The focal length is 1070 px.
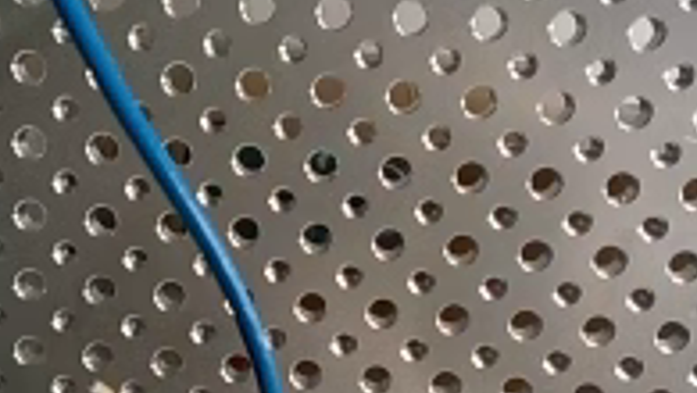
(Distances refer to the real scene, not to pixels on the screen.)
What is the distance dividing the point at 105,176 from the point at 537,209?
11.8cm

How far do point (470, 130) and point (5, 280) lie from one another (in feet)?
0.44

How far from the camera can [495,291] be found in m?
0.30

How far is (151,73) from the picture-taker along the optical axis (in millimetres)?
288

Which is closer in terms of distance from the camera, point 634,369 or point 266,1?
point 266,1

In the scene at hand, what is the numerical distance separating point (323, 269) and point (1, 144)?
0.309 ft

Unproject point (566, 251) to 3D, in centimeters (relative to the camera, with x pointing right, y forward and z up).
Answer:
(5.9, 29.8, -1.5)

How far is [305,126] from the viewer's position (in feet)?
0.95

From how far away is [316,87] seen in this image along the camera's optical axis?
29.1cm

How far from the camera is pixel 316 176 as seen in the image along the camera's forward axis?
11.62 inches

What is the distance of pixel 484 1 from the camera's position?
286 mm

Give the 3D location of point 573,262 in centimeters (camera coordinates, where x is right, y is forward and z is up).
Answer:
(6.2, 29.8, -1.8)

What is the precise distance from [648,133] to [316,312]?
3.98 inches

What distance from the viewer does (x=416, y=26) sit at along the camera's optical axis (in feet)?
0.94

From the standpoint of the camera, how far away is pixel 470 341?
0.30 metres

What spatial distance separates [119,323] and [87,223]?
30 millimetres

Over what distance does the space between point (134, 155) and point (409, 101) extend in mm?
76

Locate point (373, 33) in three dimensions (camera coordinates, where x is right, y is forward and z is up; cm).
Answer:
(0.6, 28.7, 4.2)

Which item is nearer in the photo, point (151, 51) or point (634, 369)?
point (151, 51)

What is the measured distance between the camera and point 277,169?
0.29 m
